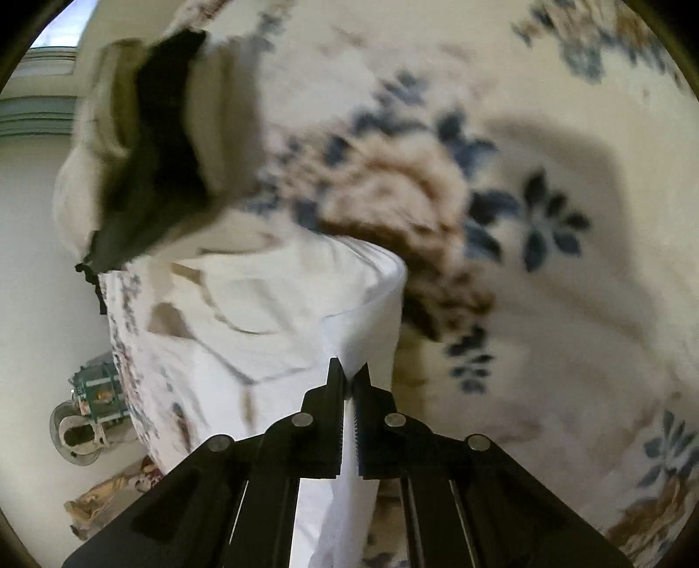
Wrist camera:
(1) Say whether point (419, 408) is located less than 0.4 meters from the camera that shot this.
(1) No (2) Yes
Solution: (2) Yes
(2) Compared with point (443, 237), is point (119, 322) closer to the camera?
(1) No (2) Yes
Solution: (1) No
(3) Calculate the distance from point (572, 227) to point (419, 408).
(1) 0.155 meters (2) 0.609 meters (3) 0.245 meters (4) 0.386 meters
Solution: (1) 0.155 meters
